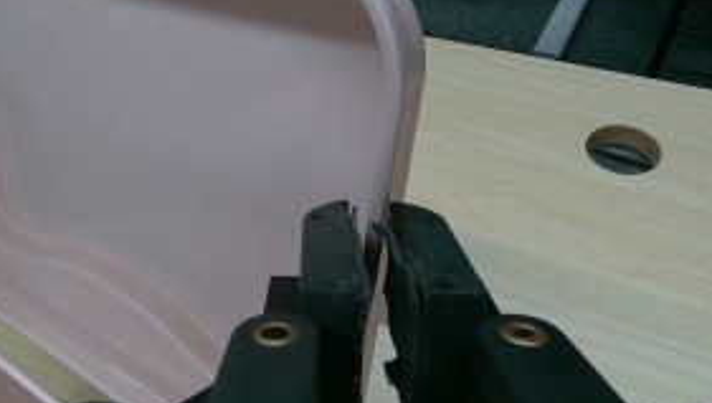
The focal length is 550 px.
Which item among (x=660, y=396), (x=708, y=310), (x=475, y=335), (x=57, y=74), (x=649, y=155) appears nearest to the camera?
(x=475, y=335)

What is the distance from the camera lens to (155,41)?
6.77 inches

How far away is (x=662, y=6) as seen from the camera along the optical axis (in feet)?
5.038

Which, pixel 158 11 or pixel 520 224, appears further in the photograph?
pixel 520 224

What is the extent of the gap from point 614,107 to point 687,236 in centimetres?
12.4

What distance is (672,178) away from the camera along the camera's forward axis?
389mm

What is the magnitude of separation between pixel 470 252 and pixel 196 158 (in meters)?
0.232

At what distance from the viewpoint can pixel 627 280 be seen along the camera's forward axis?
0.343 metres

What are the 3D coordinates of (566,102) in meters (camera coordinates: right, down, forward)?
(0.165, -0.078, 0.446)

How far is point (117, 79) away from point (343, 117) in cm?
9.6

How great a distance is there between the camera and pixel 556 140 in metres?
0.422

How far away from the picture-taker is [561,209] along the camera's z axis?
382 millimetres

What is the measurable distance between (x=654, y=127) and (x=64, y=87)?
395 millimetres

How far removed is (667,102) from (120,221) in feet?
1.339

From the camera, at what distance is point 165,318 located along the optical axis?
21.0 centimetres

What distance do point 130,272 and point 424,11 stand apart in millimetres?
1593

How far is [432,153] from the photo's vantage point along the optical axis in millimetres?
426

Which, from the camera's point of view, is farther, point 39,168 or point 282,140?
point 39,168

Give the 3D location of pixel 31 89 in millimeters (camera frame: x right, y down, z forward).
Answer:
(-126, -44, 207)

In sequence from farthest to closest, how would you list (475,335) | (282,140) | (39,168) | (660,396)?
1. (660,396)
2. (39,168)
3. (282,140)
4. (475,335)

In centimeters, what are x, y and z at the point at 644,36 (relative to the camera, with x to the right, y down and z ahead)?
(73.9, -42.3, 146.6)

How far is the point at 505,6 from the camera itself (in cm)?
162.9

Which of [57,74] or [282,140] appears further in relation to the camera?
[57,74]
